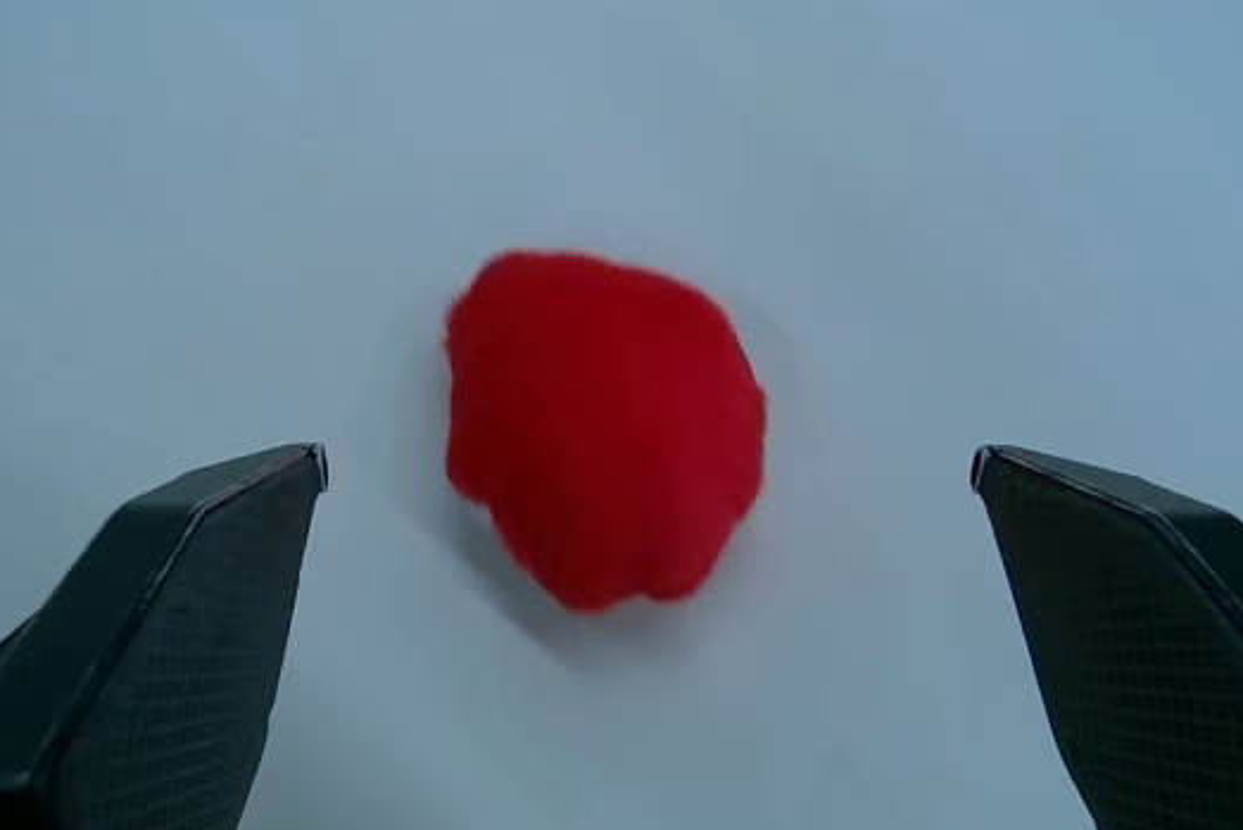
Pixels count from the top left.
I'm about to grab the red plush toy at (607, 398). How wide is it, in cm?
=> around 5.5 cm
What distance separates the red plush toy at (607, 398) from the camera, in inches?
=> around 6.1 in
